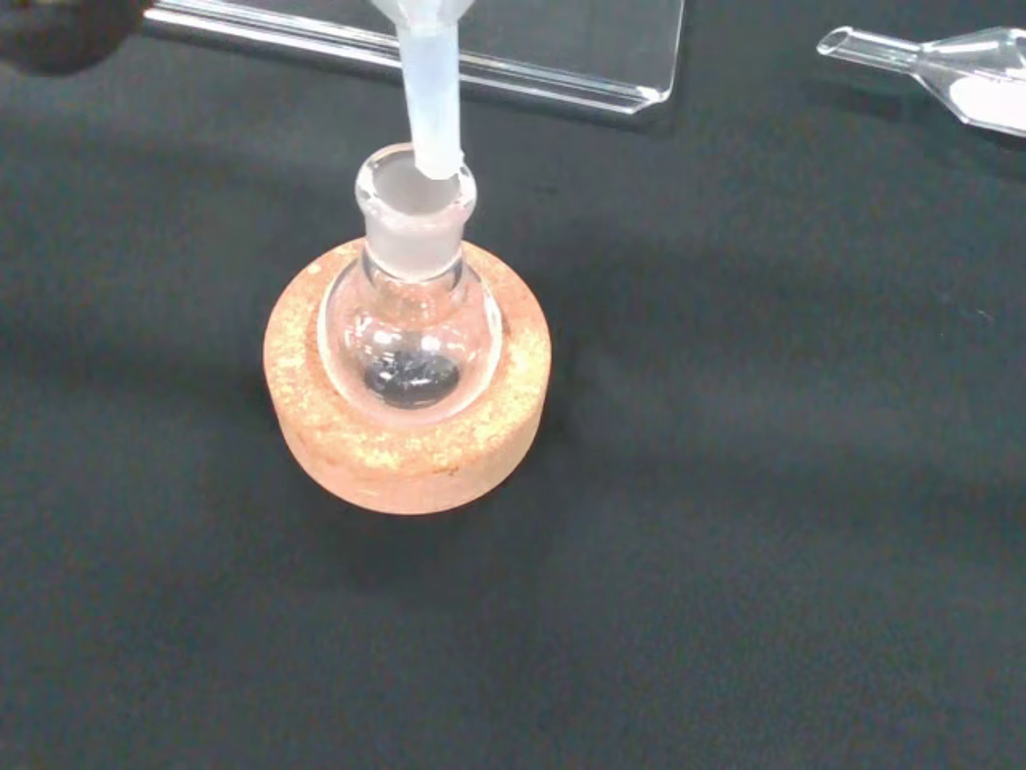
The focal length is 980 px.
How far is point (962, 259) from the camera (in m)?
0.334
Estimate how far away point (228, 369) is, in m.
0.286
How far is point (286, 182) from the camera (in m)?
0.321
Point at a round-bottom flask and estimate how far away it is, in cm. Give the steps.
Location: (411, 321)
Endpoints: (343, 269), (499, 313)
Size in the image = sqrt((499 - 343)**2 + (313 - 269)**2) = 162 px
Real size ~ 4.2 cm
Depth = focal length * real size / size in the image = 980 * 4.2 / 162 = 25.4 cm
